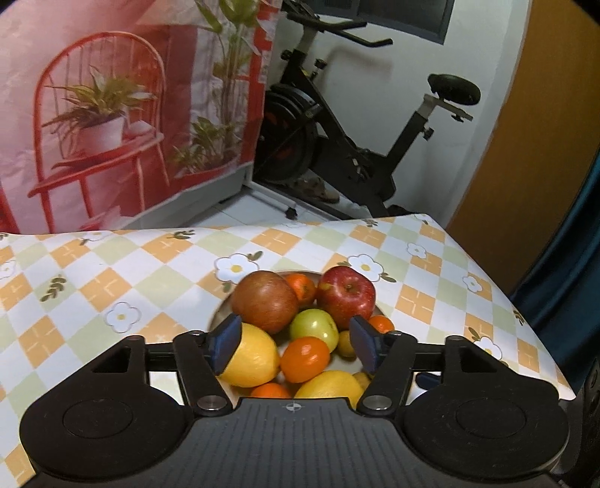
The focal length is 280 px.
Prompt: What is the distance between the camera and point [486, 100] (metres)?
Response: 0.887 metres

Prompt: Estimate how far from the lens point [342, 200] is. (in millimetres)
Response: 1478 millimetres

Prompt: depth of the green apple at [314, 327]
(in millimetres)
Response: 249 millimetres

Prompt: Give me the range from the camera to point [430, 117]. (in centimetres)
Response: 108.1 centimetres

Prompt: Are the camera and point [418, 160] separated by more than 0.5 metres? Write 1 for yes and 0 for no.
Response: 1

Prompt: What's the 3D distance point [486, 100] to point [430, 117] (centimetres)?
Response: 30.3 centimetres

